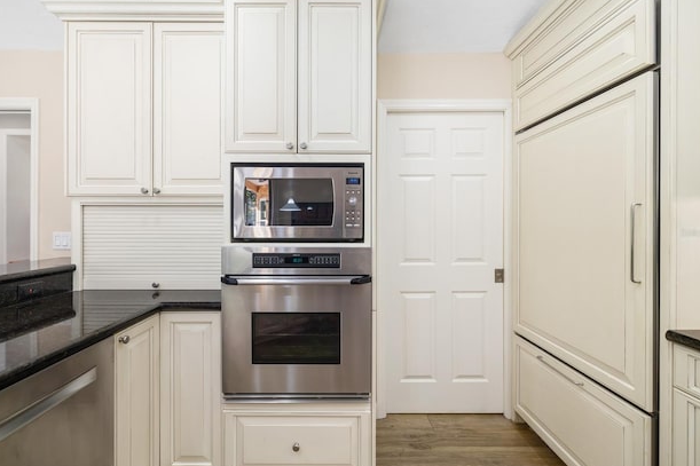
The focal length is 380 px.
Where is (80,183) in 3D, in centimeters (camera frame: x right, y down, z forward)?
(-147, -27, 210)

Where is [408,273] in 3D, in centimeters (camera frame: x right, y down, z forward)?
(41, 28, 265)

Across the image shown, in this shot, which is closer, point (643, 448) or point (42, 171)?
point (643, 448)

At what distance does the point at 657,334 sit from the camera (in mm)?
1390

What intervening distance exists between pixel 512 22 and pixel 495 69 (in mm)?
369

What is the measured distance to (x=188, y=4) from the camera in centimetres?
201

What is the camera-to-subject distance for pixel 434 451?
2222mm

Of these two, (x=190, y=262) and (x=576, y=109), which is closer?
(x=576, y=109)

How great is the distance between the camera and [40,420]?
122 centimetres

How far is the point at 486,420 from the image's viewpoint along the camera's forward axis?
2570mm

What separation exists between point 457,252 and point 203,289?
169 cm

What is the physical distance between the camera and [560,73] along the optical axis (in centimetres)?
194

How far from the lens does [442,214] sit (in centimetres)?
264

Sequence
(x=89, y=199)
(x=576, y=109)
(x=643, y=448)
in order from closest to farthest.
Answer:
1. (x=643, y=448)
2. (x=576, y=109)
3. (x=89, y=199)

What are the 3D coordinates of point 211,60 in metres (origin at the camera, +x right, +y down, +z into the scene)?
(-0.76, -0.95, 2.09)

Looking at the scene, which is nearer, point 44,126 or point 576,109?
point 576,109

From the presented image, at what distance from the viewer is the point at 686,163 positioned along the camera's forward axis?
132 centimetres

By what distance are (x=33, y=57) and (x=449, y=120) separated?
2.88 m

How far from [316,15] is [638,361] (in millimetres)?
2025

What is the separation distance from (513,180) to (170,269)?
7.38 feet

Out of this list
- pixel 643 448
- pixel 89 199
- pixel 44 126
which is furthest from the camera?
pixel 44 126

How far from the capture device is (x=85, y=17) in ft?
6.74

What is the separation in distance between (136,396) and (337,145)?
1.46 m
